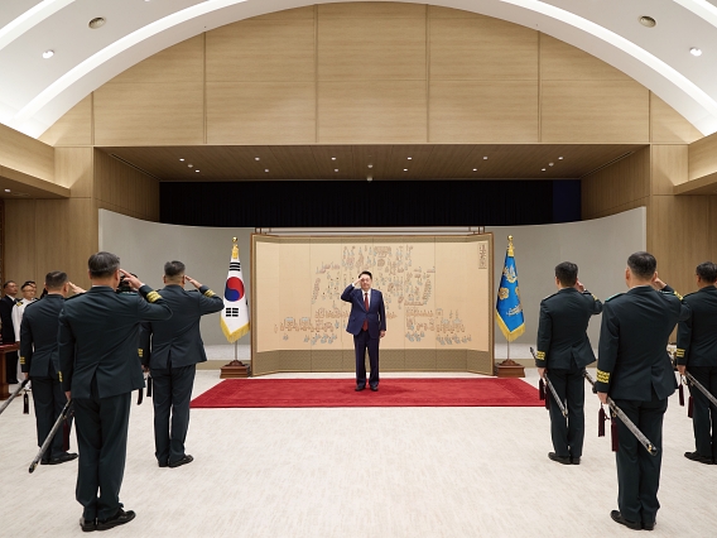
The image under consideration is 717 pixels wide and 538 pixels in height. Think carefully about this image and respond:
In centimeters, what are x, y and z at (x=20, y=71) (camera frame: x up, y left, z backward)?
(322, 550, -909)

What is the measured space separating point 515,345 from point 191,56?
31.5 ft

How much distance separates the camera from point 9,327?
8078 millimetres

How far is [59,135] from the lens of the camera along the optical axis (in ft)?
33.8

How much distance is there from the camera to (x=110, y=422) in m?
3.29

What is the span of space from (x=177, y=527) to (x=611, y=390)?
2749 mm

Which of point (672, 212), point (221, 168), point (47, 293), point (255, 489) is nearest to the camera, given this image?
point (255, 489)

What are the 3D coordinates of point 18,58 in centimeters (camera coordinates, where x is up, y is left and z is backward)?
(334, 539, -885)

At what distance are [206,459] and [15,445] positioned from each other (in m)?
2.03

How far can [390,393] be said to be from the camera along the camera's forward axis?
24.9ft

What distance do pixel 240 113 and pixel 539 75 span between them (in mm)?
5604

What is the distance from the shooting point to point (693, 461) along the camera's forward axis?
14.7 feet

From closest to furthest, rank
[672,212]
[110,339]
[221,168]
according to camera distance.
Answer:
[110,339] → [672,212] → [221,168]

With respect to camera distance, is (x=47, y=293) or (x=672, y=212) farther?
(x=672, y=212)

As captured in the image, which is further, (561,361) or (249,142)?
(249,142)

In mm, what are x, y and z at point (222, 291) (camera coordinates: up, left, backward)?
(-555, 3402, -13866)

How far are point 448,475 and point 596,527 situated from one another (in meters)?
1.24

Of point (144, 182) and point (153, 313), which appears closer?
point (153, 313)

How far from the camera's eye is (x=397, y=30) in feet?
33.4

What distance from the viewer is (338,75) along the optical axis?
10100 millimetres

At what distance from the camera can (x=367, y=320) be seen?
7.58 m

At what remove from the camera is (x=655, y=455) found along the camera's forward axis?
123 inches

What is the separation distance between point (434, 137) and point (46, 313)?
288 inches
